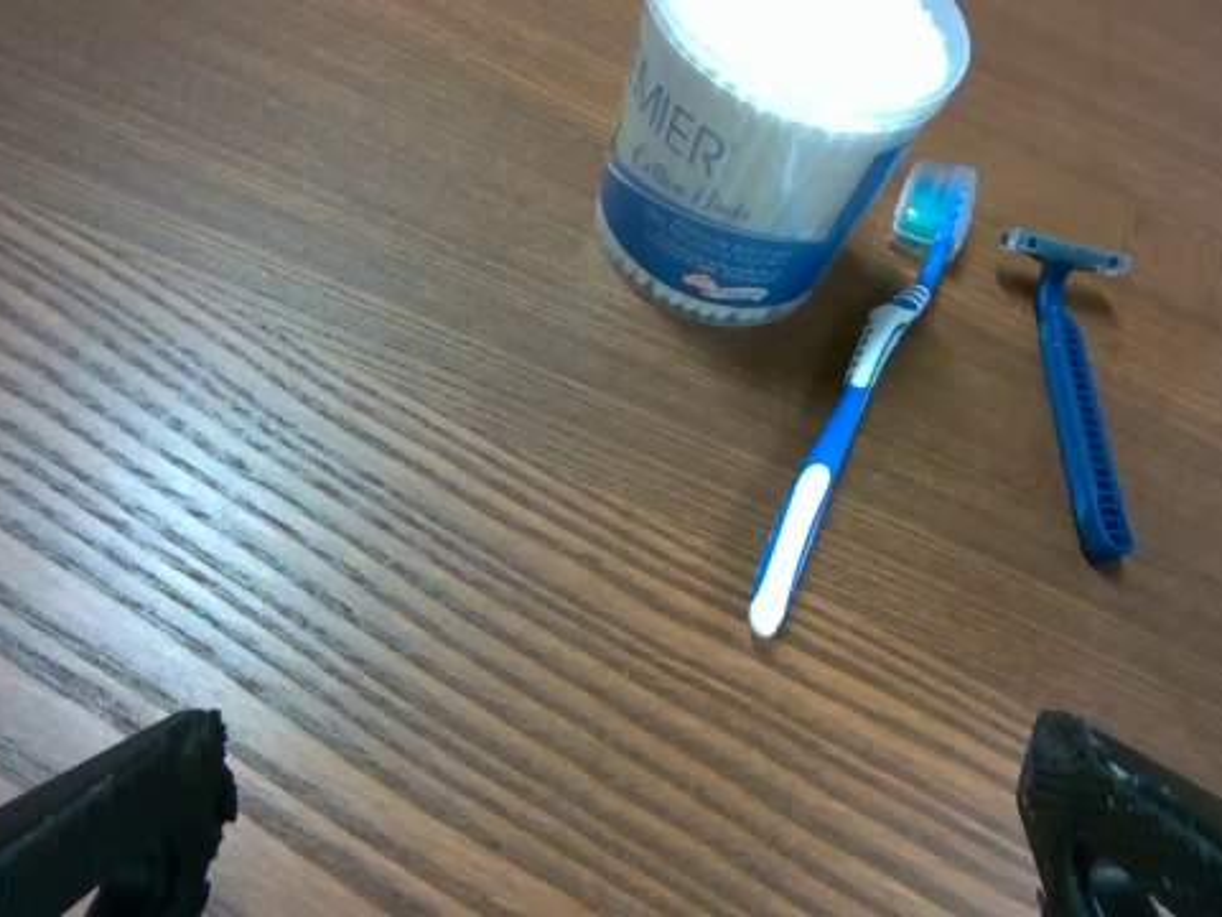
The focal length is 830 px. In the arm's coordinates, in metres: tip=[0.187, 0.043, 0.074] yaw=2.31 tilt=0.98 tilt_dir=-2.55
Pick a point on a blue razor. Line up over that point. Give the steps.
Blue razor: pixel (1078, 419)
Going straight down, the gripper lands at: (531, 825)
Error right in the image ≈ 0.158 m
Error up in the image ≈ 0.117 m
Image right, in the arm's axes = (cos(yaw), sin(yaw)) = (cos(2.31), sin(2.31)) = (-0.674, 0.739)
Image up, in the arm's axes = (-sin(yaw), cos(yaw)) = (-0.739, -0.674)
Move = error right × image right + error up × image up = 0.158 × (-0.674, 0.739) + 0.117 × (-0.739, -0.674) = (-0.193, 0.038) m
Goal = tip + move = (0.187, 0.043) + (-0.193, 0.038) = (-0.006, 0.081) m
Length of the move = √((-0.193)² + 0.038²) = 0.197 m
Lined up before moving (within 0.02 m)? 0.197 ≥ 0.02, so no
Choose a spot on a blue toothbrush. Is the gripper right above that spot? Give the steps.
Blue toothbrush: pixel (938, 194)
Going straight down, the gripper lands at: (531, 825)
Error right in the image ≈ 0.125 m
Error up in the image ≈ 0.200 m
Image right, in the arm's axes = (cos(yaw), sin(yaw)) = (cos(2.31), sin(2.31)) = (-0.674, 0.739)
Image up, in the arm's axes = (-sin(yaw), cos(yaw)) = (-0.739, -0.674)
Move = error right × image right + error up × image up = 0.125 × (-0.674, 0.739) + 0.200 × (-0.739, -0.674) = (-0.232, -0.042) m
Goal = tip + move = (0.187, 0.043) + (-0.232, -0.042) = (-0.045, 0.001) m
Length of the move = √((-0.232)² + (-0.042)²) = 0.236 m
Lined up (within 0.02 m)? 0.236 ≥ 0.02, so no
